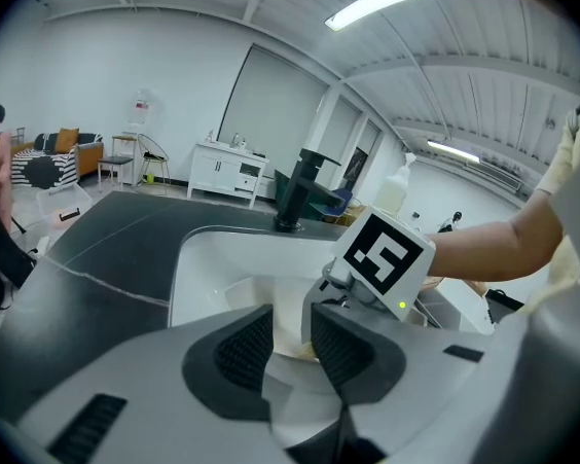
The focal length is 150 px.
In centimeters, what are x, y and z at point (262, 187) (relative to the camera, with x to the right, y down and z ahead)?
(-52.1, -84.7, 286.4)

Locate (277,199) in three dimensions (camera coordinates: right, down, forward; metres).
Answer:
(-0.230, -0.593, 2.732)

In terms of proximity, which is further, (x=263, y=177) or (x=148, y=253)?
(x=263, y=177)

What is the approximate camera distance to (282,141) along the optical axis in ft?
8.800

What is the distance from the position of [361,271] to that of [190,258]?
0.709ft

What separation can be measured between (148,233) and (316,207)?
2315mm

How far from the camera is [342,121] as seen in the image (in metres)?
2.936

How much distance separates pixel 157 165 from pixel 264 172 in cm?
187.2

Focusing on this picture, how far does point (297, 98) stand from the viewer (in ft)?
7.666

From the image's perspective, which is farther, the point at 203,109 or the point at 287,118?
the point at 287,118

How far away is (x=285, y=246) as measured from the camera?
338 mm

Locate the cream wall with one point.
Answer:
[289,310]

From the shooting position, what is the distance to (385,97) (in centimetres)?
228.7

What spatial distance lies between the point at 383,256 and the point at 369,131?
4608 millimetres

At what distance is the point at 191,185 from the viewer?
1.899m

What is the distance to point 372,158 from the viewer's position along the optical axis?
3655mm

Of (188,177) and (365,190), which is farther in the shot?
(365,190)

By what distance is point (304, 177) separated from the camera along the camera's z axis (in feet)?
1.041
